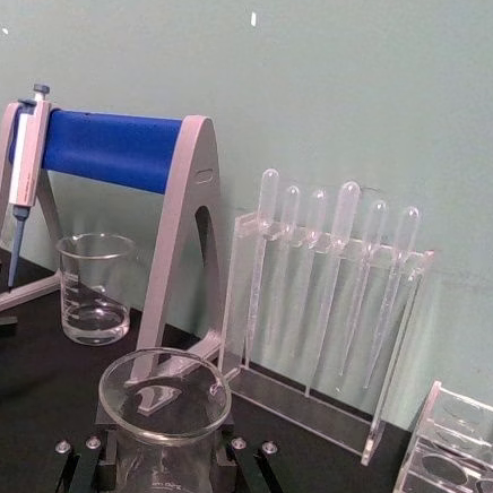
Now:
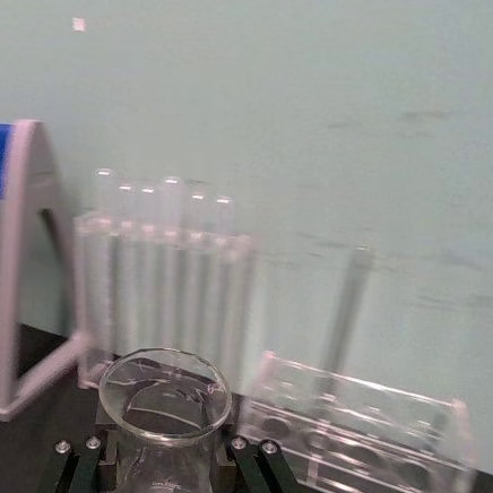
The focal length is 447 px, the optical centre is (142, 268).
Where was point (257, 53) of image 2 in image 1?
[472, 46]
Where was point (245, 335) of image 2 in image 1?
[406, 361]
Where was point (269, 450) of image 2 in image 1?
on the gripper
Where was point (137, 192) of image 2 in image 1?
[306, 197]
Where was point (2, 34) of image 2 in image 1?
[171, 30]
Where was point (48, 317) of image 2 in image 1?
[181, 314]
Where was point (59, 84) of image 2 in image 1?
[224, 80]
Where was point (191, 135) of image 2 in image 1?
[371, 137]
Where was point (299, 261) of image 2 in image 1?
[491, 287]
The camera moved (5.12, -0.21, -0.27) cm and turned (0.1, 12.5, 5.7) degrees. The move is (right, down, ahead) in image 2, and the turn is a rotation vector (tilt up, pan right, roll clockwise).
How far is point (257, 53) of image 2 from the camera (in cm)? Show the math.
Same point in image 1: (472, 46)
Lens distortion: small
With the camera's turn undone = (472, 46) rotated by (-0.1, -12.5, -5.7) degrees = (321, 49)
Parallax in x = 321 - 257 = 64 px
Pixels from centre = 321 - 142 = 179 px
Depth = (focal length * move right - pixels from centre * move ahead) / parallax = (447 * 5.12 - 179 * (-0.27)) / 64 = (2288.64 - (-48.33)) / 64 = 2336.97 / 64 = 36.5 cm
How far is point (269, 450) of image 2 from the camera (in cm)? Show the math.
Same point in image 1: it moves with the camera, so can't triangulate
Depth ~ 14.0 cm
